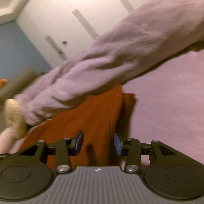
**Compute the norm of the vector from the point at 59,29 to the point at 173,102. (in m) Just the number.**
2.4

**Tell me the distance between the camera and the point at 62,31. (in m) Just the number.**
1.9

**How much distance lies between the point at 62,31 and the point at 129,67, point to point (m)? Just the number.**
2.2

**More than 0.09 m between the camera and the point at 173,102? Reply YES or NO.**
YES.

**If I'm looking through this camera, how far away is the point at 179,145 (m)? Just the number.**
0.1

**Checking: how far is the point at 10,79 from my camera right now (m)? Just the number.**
1.4

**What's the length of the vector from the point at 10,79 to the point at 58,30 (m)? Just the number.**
1.3

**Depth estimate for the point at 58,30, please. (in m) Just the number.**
1.9

